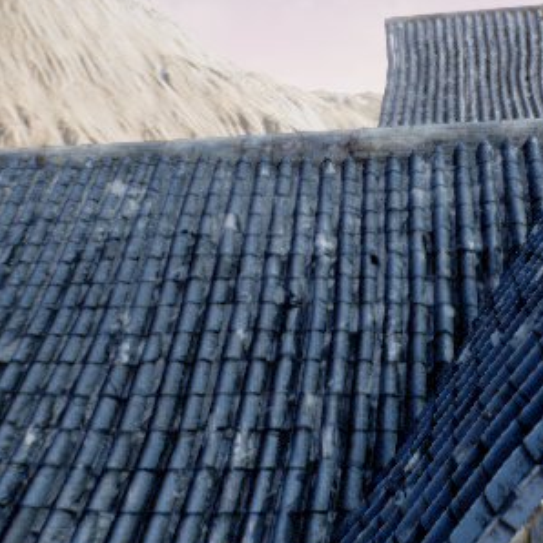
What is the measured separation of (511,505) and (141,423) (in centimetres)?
290

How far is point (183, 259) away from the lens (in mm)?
4735

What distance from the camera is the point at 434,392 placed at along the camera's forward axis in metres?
3.59

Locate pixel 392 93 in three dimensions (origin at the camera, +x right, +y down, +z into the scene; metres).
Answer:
(2.72, -4.00, 12.45)

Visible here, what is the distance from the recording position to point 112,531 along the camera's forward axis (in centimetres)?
391

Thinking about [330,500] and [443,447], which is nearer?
[443,447]

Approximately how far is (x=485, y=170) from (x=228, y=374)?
2368 mm

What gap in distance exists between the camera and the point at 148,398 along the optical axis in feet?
14.2

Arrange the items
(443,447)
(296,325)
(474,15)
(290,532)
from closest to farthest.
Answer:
(443,447)
(290,532)
(296,325)
(474,15)

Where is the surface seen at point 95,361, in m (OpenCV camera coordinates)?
(-1.17, 0.57, 4.55)

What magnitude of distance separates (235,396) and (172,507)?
0.68m

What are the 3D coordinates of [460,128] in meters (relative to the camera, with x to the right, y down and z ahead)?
(1.54, -1.16, 4.47)

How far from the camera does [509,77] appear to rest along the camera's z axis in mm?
11838

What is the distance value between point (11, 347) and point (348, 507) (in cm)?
278

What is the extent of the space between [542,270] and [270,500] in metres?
2.06

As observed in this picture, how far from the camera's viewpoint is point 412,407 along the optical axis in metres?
3.73

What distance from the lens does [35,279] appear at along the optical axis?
5.06m

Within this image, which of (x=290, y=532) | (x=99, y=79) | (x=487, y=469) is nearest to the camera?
(x=487, y=469)

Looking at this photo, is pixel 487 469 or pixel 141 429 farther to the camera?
pixel 141 429

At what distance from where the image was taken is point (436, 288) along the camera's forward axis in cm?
398

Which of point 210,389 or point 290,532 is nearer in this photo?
point 290,532

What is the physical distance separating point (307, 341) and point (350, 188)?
1.28 meters

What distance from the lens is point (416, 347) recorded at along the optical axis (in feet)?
12.6
